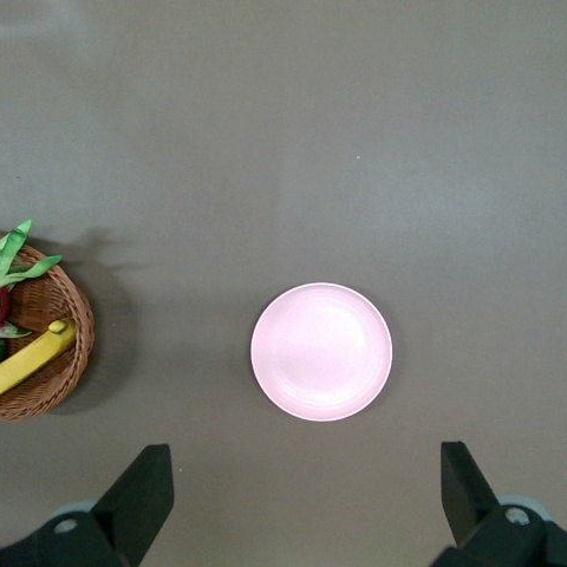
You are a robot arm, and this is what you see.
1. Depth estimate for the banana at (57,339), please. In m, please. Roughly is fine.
0.60 m
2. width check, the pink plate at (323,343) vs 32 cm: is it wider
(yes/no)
no
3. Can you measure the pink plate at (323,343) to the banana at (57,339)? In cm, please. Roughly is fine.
36 cm
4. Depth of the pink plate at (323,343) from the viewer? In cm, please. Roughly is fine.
65 cm
